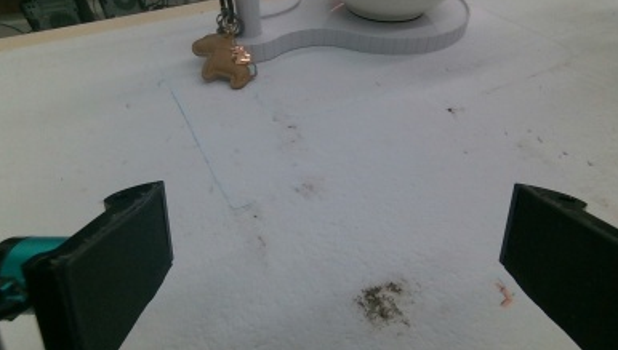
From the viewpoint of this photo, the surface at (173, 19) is 34.6 centimetres away.
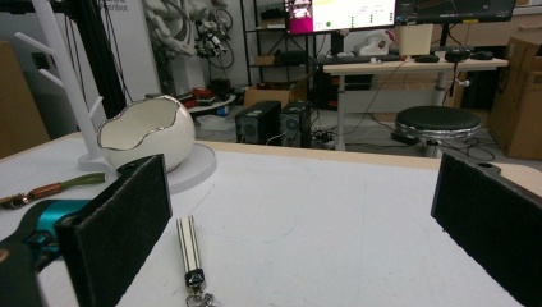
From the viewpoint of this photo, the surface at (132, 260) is 7.0 centimetres away.
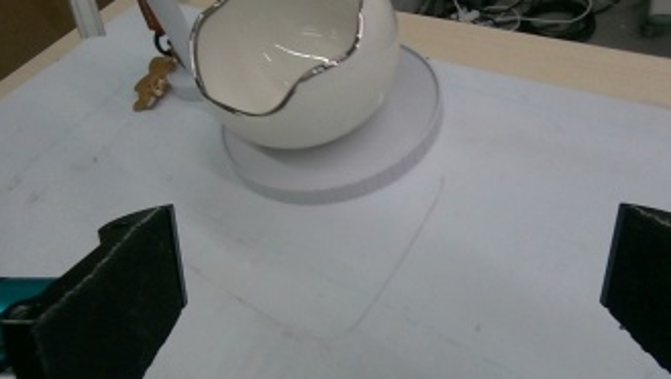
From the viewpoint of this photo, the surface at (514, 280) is 23.4 centimetres away.
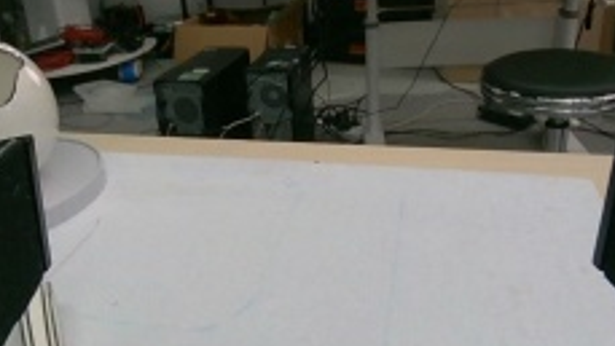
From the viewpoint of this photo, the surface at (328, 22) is 284.9 centimetres away.
